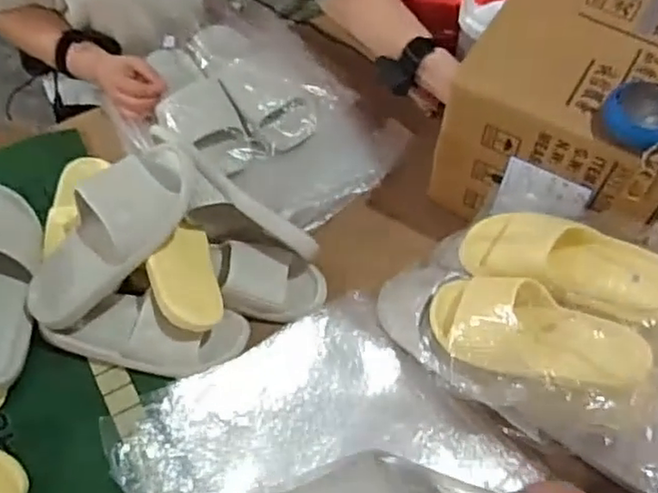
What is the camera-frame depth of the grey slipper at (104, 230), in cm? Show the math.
Edges: (181, 158), (30, 312)
True span across the line of sight ≈ 26.5 cm
Apparent span = √((181 - 30)² + (312 - 158)²) = 216 px
Focal length ≈ 630 px
Depth = focal length · true span / apparent span = 630 · 26.5 / 216 = 77.3 cm
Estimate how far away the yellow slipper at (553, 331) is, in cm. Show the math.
Edges: (428, 310), (653, 355)
True span across the line of sight ≈ 25.0 cm
Apparent span = √((653 - 428)² + (355 - 310)²) = 229 px
Depth = focal length · true span / apparent span = 630 · 25.0 / 229 = 68.8 cm
